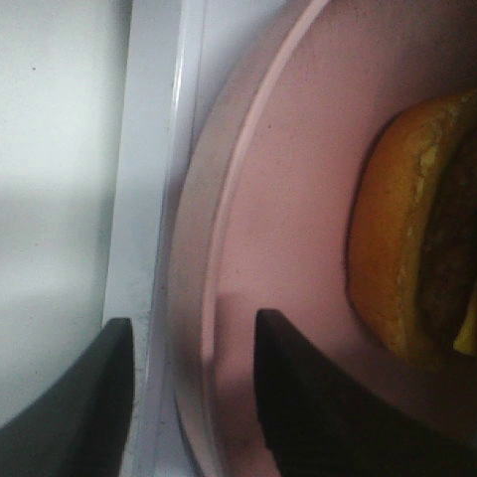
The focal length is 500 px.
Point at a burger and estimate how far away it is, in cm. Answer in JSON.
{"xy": [405, 229], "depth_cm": 17.3}
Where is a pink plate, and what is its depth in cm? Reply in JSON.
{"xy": [286, 149], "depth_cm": 16.4}
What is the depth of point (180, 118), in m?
0.14
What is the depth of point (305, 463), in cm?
8.2
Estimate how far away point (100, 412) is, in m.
0.08
